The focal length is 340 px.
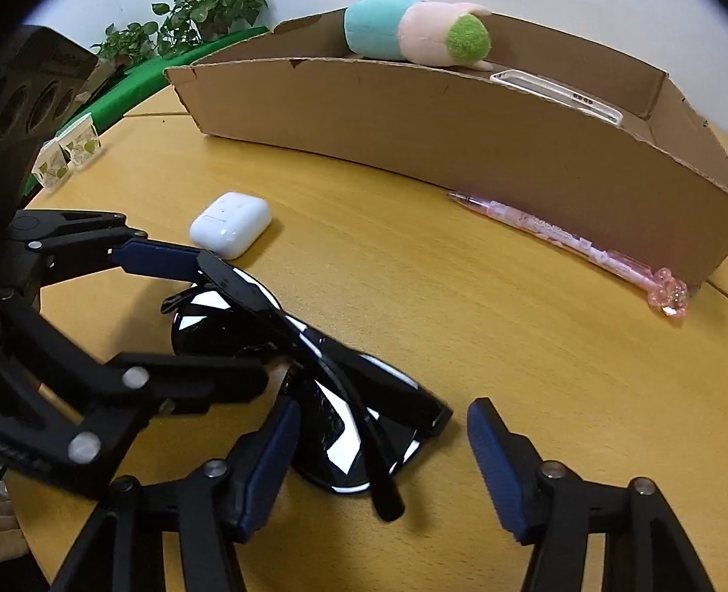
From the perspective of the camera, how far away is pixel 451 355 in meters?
0.136

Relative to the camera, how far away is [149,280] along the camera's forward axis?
0.181 metres

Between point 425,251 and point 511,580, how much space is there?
0.511 ft

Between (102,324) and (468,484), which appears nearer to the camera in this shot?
(468,484)

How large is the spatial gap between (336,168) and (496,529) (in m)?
0.226

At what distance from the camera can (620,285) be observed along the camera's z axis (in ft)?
0.480

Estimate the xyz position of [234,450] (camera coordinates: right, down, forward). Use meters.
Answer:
(-0.036, 0.041, 0.080)

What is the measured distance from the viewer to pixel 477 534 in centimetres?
9.3

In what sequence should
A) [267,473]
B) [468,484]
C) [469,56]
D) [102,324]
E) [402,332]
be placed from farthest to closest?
[469,56] > [102,324] > [402,332] > [468,484] > [267,473]

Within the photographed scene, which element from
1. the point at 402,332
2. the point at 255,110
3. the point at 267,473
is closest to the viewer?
the point at 267,473

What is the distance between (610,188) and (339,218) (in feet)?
0.485

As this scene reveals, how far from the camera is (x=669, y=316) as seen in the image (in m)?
0.131

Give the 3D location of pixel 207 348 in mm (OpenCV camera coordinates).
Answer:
(-73, 24, 143)

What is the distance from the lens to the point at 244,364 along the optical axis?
107 mm

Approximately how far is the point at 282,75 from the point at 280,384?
17.9 cm

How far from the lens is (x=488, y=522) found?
95mm

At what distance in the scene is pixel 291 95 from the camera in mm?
185

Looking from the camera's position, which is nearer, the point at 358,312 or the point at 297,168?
the point at 358,312

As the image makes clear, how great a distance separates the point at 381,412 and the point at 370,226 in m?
0.107

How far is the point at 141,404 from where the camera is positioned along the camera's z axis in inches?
2.96

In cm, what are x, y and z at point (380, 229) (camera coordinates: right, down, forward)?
(0.9, -3.6, 18.2)

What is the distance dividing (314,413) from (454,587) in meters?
0.086

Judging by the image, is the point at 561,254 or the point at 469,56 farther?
the point at 469,56
